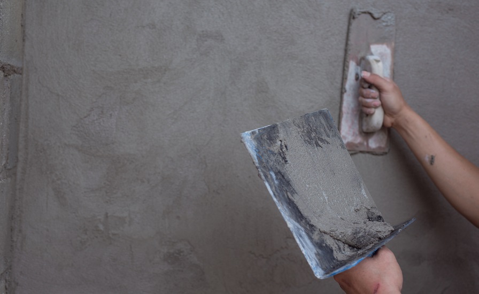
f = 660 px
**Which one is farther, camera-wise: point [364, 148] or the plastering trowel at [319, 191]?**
Point [364, 148]

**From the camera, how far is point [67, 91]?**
Approx. 114.8 cm

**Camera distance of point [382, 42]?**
Approx. 127.3 cm

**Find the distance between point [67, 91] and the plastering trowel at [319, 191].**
Approx. 47.1 cm

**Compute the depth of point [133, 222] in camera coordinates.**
Approx. 117.6 cm

